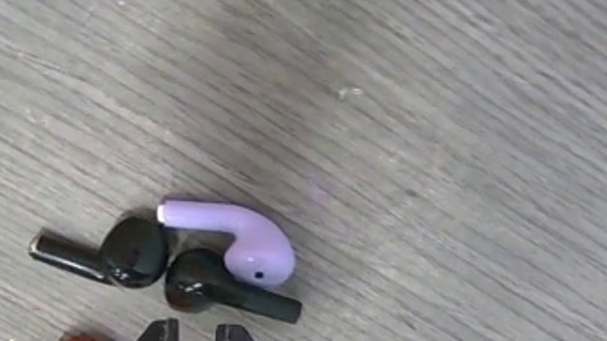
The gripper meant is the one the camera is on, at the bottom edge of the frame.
How far is the black earbud located at (129, 260) in front of your fingers, counting only the direction they point? A rough figure will do. Don't use digits.
Two centimetres
Please check if the fingers are aligned to the purple earbud located at (261, 260) within 2.7 centimetres. Answer yes or no.
Yes
Does the black earbud located at (129, 260) appear on the left or right relative to the tool tip?
Left
What is the forward (approach-axis) distance from the jaw tips to the purple earbud located at (261, 260)? A rough figure will do. Don't use digits.
Two centimetres
